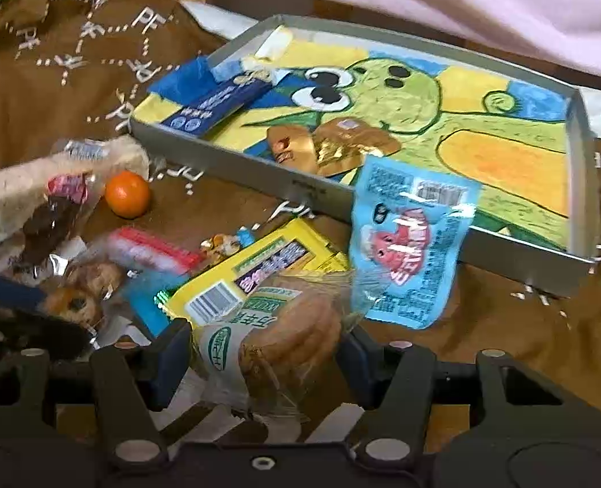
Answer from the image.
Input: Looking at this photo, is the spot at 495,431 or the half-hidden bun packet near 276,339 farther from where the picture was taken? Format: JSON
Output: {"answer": "half-hidden bun packet near 276,339"}
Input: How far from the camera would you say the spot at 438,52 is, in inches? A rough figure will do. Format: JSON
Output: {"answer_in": 16}
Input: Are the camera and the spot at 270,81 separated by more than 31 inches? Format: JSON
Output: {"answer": false}
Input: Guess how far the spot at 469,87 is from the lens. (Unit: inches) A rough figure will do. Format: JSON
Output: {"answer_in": 15}
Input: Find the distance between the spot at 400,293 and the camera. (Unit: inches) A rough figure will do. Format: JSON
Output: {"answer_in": 9}
